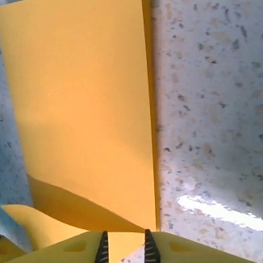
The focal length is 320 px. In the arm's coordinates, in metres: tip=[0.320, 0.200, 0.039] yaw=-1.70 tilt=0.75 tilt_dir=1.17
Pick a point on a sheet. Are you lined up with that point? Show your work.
Sheet: pixel (80, 93)
Spot straight below the gripper: (185, 204)
Error right in the picture ~ -0.050 m
Error up in the picture ~ 0.037 m
Picture right, in the arm's axes = (cos(yaw), sin(yaw)) = (cos(-1.70), sin(-1.70)) = (-0.129, -0.992)
Picture up, in the arm's axes = (-sin(yaw), cos(yaw)) = (0.992, -0.129)
Move = error right * picture right + error up * picture up = -0.050 * (-0.129, -0.992) + 0.037 * (0.992, -0.129) = (0.043, 0.045) m
Target = tip + move = (0.320, 0.200) + (0.043, 0.045) = (0.363, 0.245) m
Distance to move = sqrt(0.043**2 + 0.045**2) = 0.062 m
Lined up (within 0.02 m)? 0.062 >= 0.02, so no
